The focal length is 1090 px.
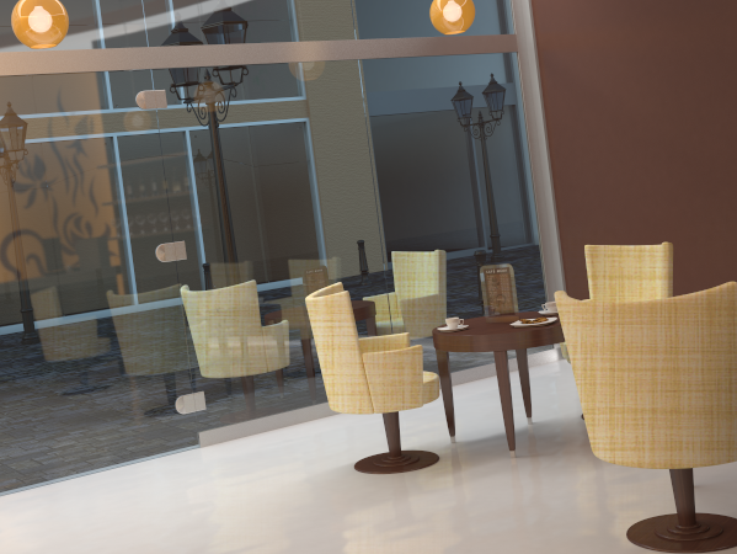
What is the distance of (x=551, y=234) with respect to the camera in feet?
29.2

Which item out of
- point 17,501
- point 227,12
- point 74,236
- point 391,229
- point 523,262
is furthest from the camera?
point 523,262

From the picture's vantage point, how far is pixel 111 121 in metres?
6.83

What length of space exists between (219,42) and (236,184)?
37.9 inches

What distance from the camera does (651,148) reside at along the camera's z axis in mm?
7966

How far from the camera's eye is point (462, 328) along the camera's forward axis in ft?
20.4

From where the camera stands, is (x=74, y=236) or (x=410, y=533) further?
(x=74, y=236)

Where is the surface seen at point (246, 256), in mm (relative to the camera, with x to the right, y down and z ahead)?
(-828, -138, 7374)

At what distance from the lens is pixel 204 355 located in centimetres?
719

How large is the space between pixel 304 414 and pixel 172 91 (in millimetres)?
2386

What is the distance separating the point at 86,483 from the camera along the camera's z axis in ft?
21.4

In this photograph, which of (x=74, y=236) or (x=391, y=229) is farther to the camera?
(x=391, y=229)

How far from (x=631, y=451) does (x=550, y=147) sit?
490cm

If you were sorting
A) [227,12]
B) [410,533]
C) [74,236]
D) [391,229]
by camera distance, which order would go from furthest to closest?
[391,229]
[227,12]
[74,236]
[410,533]

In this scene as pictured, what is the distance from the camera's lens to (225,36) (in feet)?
23.9

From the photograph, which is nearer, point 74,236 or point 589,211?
point 74,236

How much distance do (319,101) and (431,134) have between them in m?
1.01

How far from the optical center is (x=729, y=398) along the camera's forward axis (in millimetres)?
4112

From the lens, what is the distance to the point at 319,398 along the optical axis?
7688 mm

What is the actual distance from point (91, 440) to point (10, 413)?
21.6 inches

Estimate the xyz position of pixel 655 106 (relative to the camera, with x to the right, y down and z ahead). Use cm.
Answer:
(204, -122, 788)

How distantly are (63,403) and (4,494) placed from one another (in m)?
0.63

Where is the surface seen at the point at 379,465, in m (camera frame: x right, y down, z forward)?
(0.06, 1.04, 6.09)
